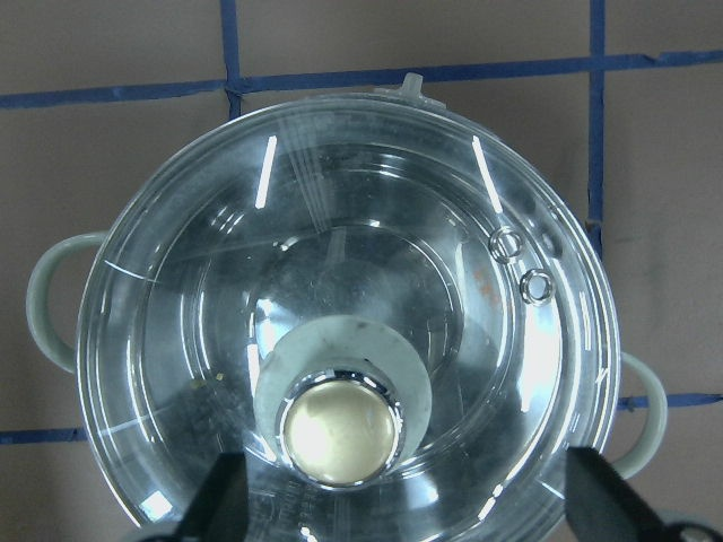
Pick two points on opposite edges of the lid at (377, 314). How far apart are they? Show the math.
Real span ≈ 23.6 cm
Endpoints: (81, 319), (613, 311)
Apparent span = √((613 − 81)² + (319 − 311)²) = 532 px
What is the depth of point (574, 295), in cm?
23.5
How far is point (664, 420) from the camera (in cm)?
25.1
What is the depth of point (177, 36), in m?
0.342
